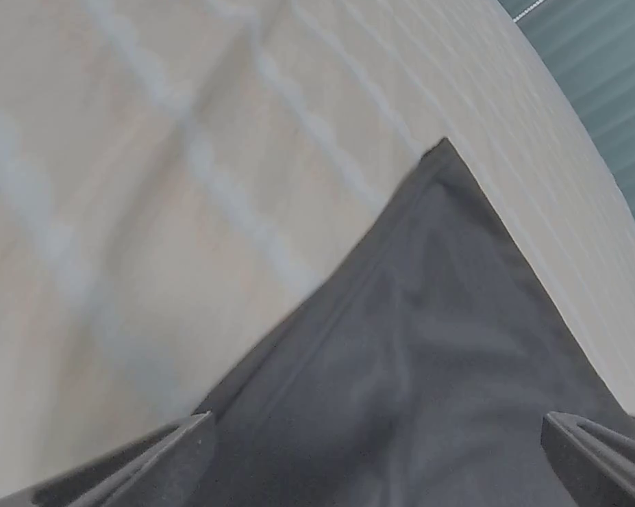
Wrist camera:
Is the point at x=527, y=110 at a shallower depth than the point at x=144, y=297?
No
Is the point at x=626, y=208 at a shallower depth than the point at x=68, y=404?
No
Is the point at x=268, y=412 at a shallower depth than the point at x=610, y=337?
Yes
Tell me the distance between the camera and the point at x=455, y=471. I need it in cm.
16.7 cm
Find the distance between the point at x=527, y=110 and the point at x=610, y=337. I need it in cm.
39.9 cm
